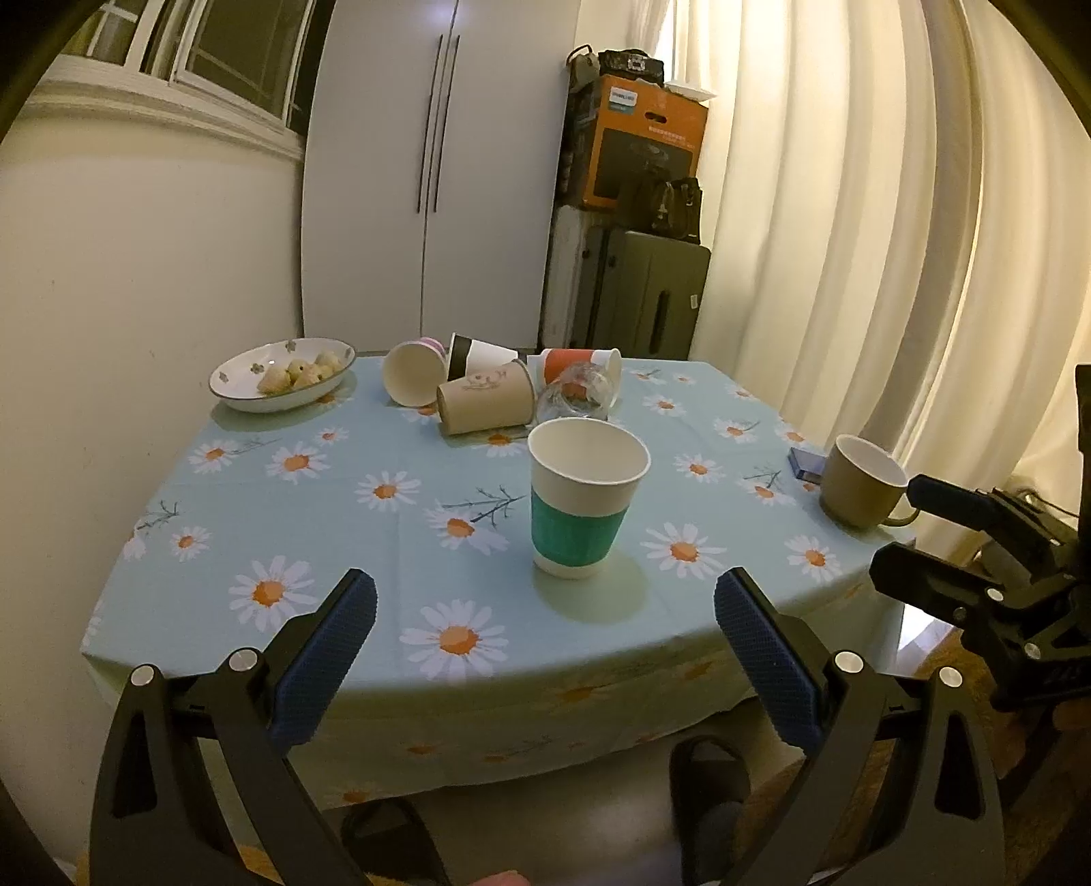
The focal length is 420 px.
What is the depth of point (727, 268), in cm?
120.1
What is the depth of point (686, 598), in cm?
27.1
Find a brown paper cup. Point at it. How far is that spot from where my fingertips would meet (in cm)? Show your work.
Where the fingertips would meet: pixel (547, 566), depth ≈ 13.1 cm
Brown paper cup: pixel (498, 398), depth ≈ 39.9 cm
Forward = object depth - fingertip depth = 39.9 - 13.1 = 26.8 cm
Right of the fingertips ≈ -4.8 cm
Down from the fingertips ≈ -9.0 cm
Straight-line distance = √(forward² + right² + down²) = √(26.8² + (-4.8)² + (-9.0)²) = 28.7 cm
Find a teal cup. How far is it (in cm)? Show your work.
Position in the image: (588, 465)
Edge pixels: (587, 418), (593, 573)
Size in pixels = √((593 - 587)² + (573 - 418)²) = 155 px
Real size ≈ 10.3 cm
Distance from the camera = focal length · real size / size in pixels = 420 · 10.3 / 155 = 27.9 cm
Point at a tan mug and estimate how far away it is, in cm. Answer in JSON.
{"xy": [865, 481], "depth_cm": 32.1}
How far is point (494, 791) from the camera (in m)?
0.44
